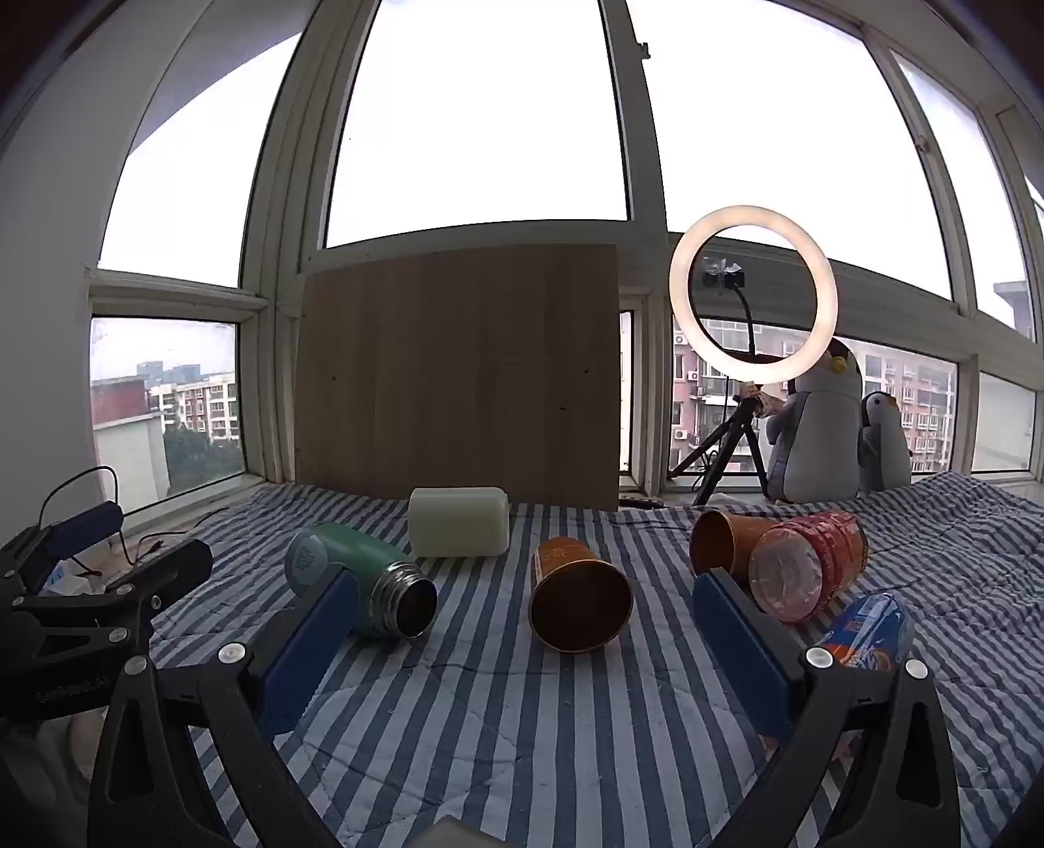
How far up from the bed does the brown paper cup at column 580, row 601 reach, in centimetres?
It's 6.7 centimetres tall.
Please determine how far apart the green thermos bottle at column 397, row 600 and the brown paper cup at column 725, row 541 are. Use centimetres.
I get 29.3 centimetres.
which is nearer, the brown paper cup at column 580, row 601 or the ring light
Should be the brown paper cup.
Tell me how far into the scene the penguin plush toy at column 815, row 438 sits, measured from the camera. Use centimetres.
I'd say 52.3 centimetres.
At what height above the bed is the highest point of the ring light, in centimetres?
It reaches 33.7 centimetres.
